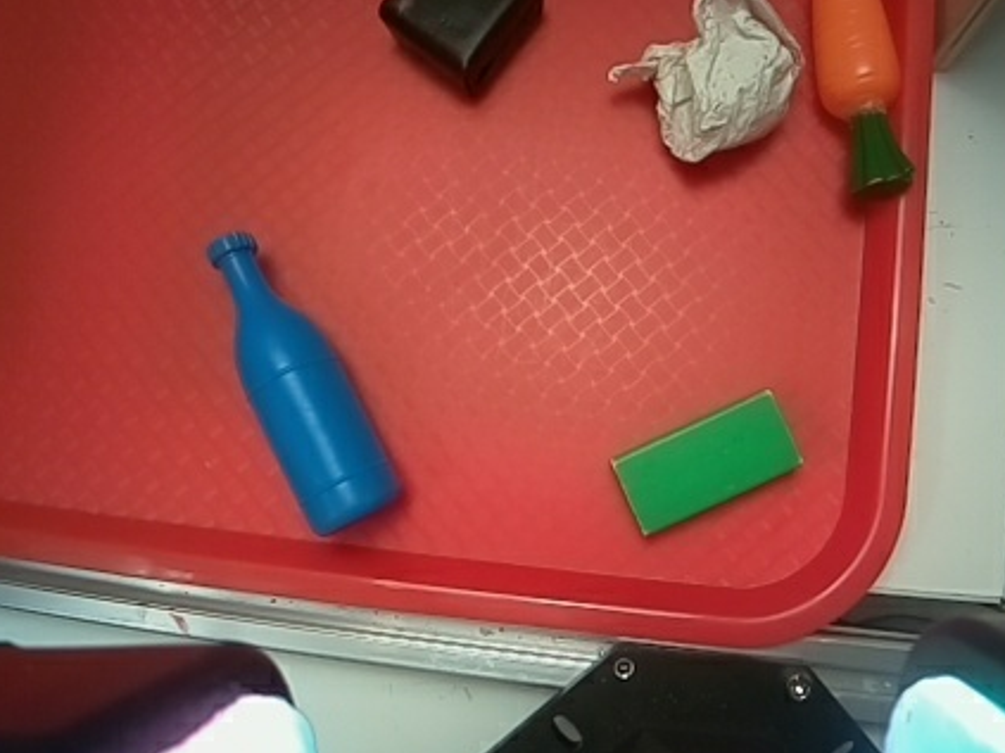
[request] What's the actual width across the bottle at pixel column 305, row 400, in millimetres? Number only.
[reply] 34
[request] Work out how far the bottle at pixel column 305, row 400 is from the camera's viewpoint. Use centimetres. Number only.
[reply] 26.8
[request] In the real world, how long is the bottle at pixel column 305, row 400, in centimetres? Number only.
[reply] 11.2
